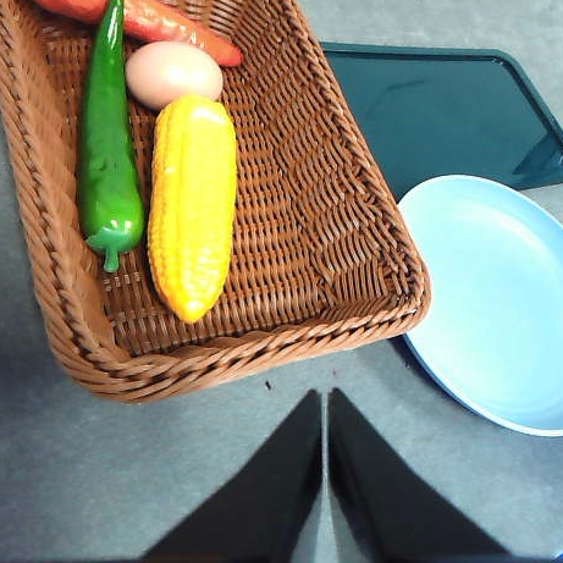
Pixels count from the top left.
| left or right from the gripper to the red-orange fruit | left |
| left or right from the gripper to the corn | left |
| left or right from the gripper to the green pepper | left |
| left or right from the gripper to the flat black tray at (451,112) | right |
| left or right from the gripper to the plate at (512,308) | right |
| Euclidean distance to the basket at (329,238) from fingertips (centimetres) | 23.8 |
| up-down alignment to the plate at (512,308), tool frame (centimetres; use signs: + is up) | -10.5 |
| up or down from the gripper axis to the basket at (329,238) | down |
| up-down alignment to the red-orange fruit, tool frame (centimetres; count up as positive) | 10.2 |
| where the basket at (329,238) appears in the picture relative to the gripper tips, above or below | above |
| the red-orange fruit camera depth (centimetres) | 34.7 |
